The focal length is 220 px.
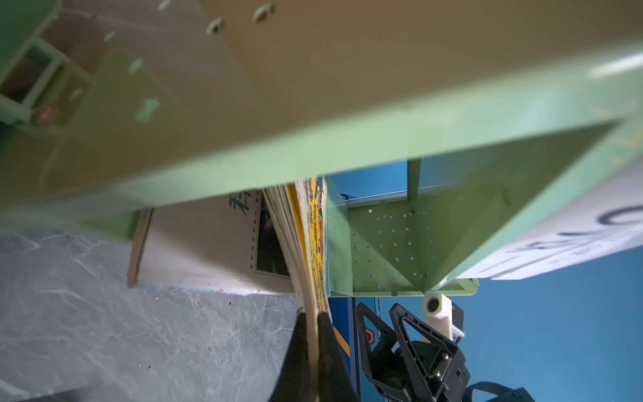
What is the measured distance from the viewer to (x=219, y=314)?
0.30m

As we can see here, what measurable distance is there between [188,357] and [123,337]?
79 mm

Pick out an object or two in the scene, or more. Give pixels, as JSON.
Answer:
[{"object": "yellow illustrated Chinese picture book", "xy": [315, 243]}]

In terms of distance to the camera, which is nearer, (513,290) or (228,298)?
(228,298)

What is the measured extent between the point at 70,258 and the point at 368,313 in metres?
0.31

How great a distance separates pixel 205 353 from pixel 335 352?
0.27m

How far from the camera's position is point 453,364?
240 mm

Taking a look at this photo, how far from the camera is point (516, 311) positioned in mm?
597

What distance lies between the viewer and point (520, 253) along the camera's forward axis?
125 mm

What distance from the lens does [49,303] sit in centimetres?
15.8

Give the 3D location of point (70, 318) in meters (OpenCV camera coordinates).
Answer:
(-0.181, 0.084, 0.167)

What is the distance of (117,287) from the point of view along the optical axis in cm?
19.7

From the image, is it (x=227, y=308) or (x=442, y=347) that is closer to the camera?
(x=442, y=347)

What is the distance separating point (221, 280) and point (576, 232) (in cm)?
15.8

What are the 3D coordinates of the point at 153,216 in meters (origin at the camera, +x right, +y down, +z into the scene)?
(-0.071, 0.008, 0.099)

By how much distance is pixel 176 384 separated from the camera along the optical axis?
233 mm

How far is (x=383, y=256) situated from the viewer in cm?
50.7

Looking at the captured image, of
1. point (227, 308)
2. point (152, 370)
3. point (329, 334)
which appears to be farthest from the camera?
point (227, 308)
